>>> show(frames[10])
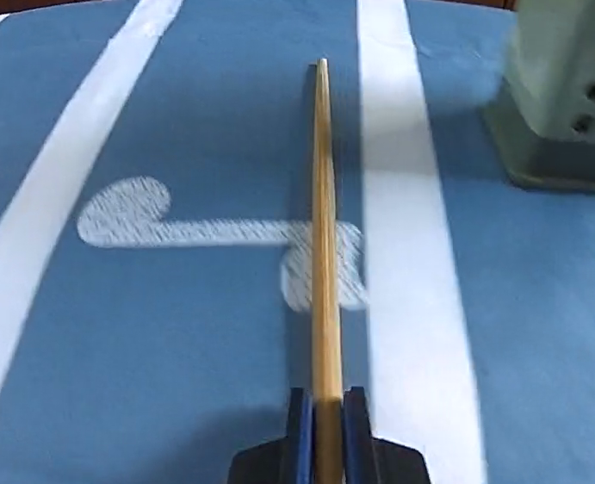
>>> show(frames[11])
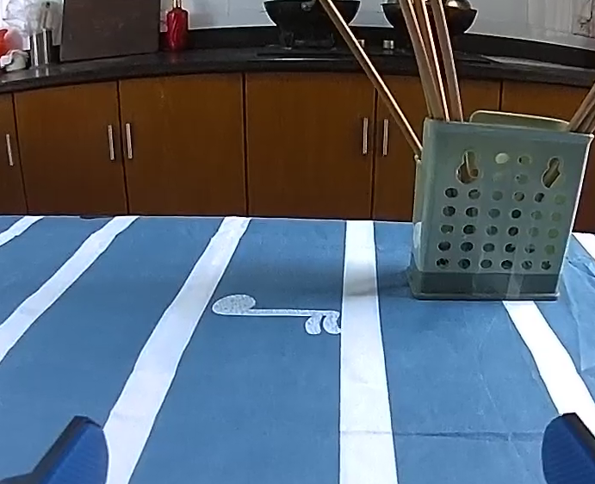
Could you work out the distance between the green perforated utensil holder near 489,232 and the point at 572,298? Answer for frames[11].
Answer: 4.0 in or so.
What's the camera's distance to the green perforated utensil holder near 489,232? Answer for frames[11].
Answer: Roughly 15.1 in.
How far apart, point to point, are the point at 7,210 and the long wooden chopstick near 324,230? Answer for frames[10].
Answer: Close to 4.6 in.
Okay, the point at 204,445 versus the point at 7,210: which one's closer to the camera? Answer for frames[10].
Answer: The nearer one is the point at 204,445.
